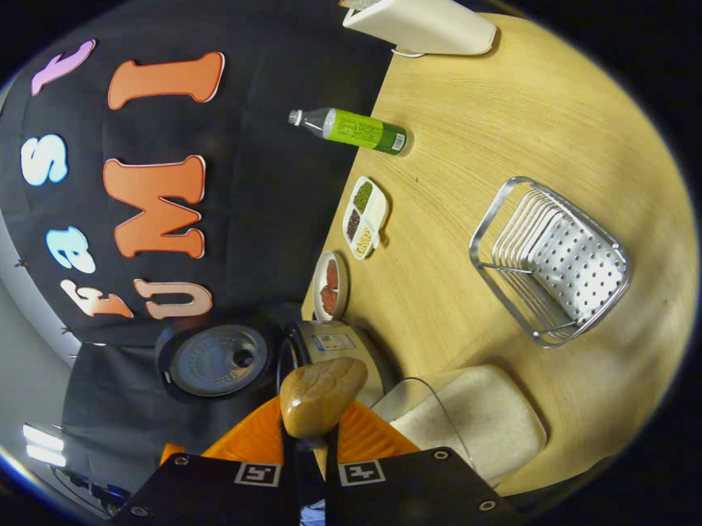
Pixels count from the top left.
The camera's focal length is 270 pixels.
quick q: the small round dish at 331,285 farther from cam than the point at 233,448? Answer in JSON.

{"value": true}

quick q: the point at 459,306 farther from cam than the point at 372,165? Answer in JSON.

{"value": false}

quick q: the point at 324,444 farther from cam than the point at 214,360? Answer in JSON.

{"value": false}

